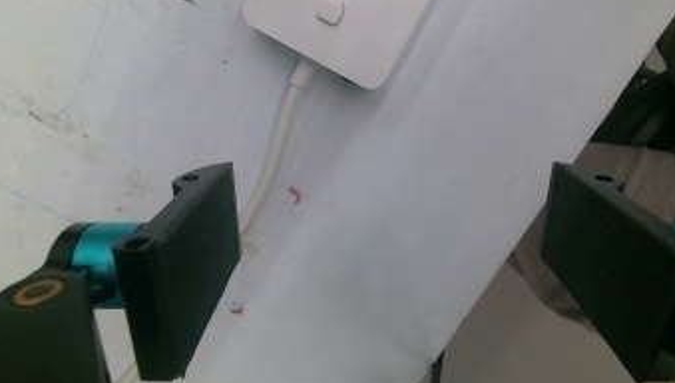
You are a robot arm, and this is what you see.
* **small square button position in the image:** <329, 12>
